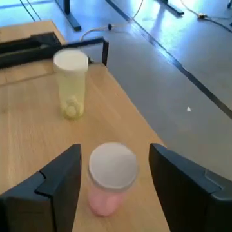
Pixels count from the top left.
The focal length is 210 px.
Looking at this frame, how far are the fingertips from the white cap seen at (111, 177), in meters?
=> 0.013 meters
